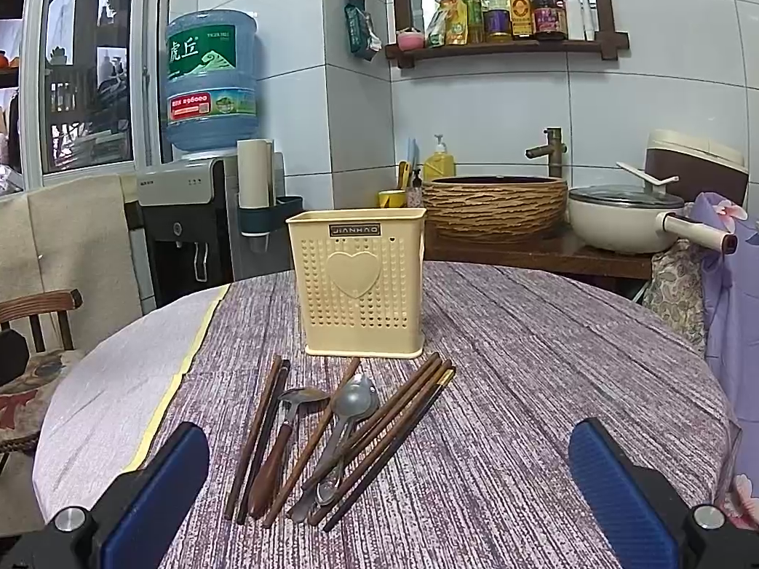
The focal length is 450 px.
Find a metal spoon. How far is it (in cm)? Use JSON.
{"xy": [356, 397], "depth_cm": 38.9}
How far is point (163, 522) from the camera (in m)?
0.080
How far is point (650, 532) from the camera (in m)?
0.065
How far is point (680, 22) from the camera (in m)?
0.948
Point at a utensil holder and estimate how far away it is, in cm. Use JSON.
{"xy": [356, 260], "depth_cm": 46.0}
